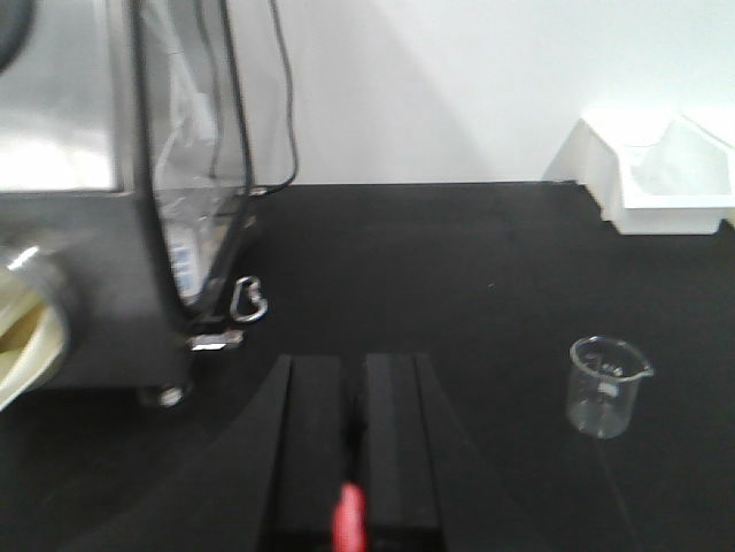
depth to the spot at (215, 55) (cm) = 75.1
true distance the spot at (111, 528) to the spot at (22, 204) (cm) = 42.3
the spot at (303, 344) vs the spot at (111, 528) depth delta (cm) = 55.6
